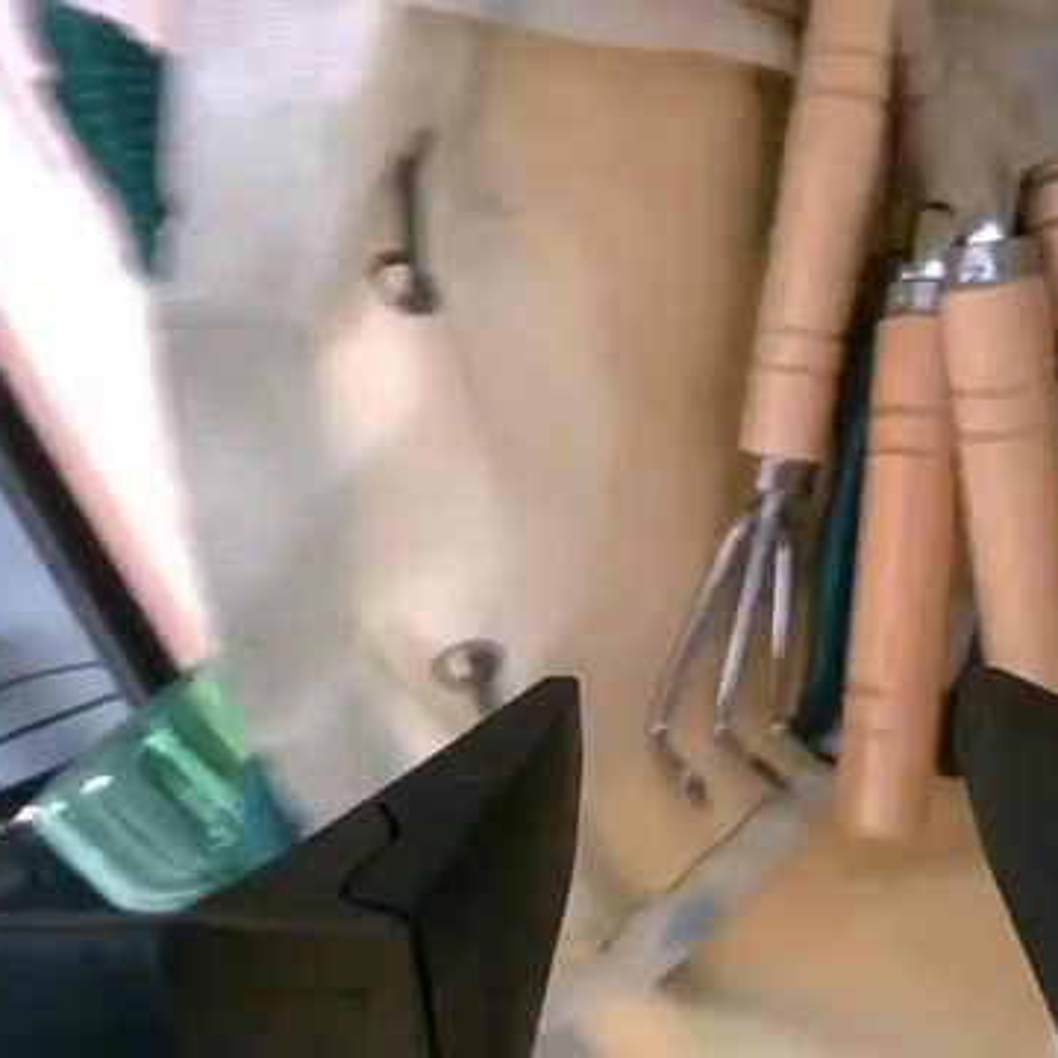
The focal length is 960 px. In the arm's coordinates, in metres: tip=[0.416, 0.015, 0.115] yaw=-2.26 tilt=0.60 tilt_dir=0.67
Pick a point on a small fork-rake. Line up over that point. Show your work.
Small fork-rake: pixel (792, 357)
Spot straight below the gripper: (949, 577)
Gap right in the picture ≈ -0.032 m
Gap up in the picture ≈ 0.036 m
Picture right, in the arm's axes = (cos(yaw), sin(yaw)) = (cos(-2.26), sin(-2.26)) = (-0.636, -0.772)
Picture up, in the arm's axes = (-sin(yaw), cos(yaw)) = (0.772, -0.636)
Move = gap right · picture right + gap up · picture up = -0.032 · (-0.636, -0.772) + 0.036 · (0.772, -0.636) = (0.048, 0.002) m
Target = tip + move = (0.416, 0.015) + (0.048, 0.002) = (0.464, 0.017) m
Distance to move = √(0.048² + 0.002²) = 0.048 m
Already lined up (within 0.02 m)? 0.048 ≥ 0.02, so no
